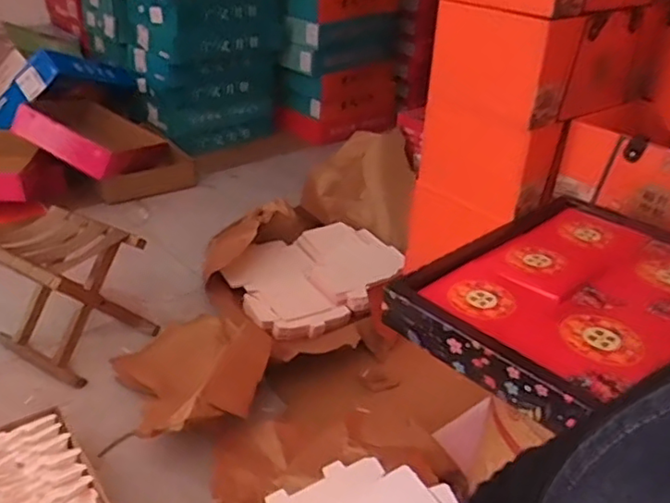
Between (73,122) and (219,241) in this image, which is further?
(73,122)

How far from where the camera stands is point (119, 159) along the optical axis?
199.3cm

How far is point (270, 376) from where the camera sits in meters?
1.315

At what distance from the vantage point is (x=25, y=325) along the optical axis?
1.383m

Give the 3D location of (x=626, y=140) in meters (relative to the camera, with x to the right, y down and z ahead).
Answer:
(0.479, -0.183, 1.053)

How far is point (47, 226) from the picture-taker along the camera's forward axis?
1.378 metres

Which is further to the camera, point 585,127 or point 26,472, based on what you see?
point 585,127

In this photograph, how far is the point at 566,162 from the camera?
3.771 ft

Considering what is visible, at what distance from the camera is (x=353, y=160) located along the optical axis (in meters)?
1.848

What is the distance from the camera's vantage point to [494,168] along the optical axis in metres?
1.164

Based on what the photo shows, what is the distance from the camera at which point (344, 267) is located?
64.90 inches

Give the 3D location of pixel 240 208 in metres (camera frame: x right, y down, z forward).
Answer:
(-0.337, -0.153, 2.217)

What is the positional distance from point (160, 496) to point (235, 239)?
2.320ft

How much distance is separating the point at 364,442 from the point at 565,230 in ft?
1.548

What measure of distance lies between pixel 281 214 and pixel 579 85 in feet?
2.883

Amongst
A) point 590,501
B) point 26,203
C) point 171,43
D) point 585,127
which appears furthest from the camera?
point 171,43

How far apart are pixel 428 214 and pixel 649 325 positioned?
656 mm

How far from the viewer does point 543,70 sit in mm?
1091

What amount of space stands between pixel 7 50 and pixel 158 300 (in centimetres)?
119.4

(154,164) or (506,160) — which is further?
(154,164)

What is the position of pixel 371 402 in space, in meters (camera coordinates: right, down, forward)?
(0.078, 0.320, 1.325)

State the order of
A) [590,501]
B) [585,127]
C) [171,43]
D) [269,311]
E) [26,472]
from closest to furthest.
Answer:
[590,501] → [26,472] → [585,127] → [269,311] → [171,43]

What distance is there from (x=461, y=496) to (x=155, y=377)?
0.643 meters
